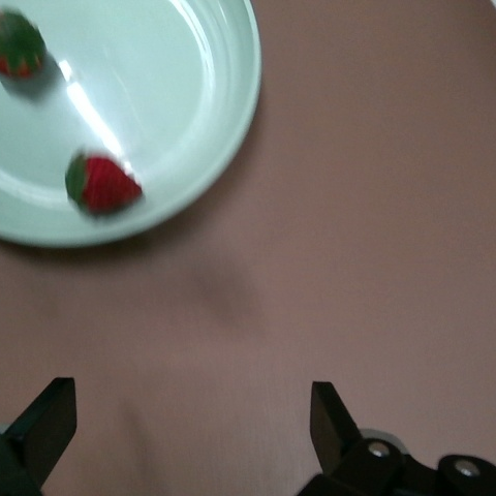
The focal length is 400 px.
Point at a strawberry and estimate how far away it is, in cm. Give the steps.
Position in the image: (97, 185)
Edges: (71, 160), (121, 207)
Span in the image = sqrt((121 - 71)^2 + (207 - 160)^2) = 69 px
Real span ≈ 3.2 cm
Depth = focal length * real span / span in the image = 400 * 3.2 / 69 = 18.6 cm
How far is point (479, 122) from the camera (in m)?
0.243
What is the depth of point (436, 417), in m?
0.221
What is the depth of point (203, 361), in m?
0.214
